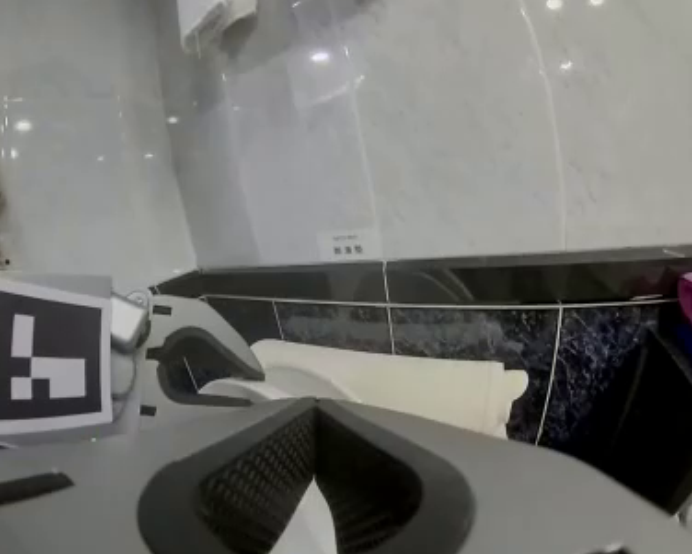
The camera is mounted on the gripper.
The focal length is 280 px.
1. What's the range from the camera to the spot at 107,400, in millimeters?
I'd say 100 mm.
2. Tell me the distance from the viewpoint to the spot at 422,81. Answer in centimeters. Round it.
Somewhere near 28 cm.
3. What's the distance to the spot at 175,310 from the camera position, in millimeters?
179 mm from the camera.
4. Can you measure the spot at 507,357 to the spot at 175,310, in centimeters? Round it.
39 cm or so.
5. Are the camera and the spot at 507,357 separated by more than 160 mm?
Yes
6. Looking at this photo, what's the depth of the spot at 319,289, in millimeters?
Estimated at 456 mm.
